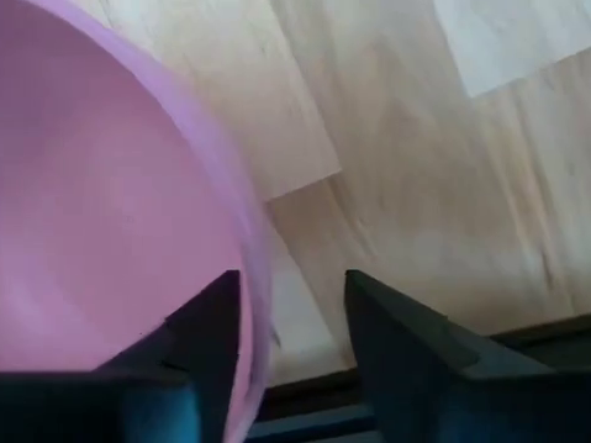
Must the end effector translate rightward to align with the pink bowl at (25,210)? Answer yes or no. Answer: no
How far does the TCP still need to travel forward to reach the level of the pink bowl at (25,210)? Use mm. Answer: 44 mm
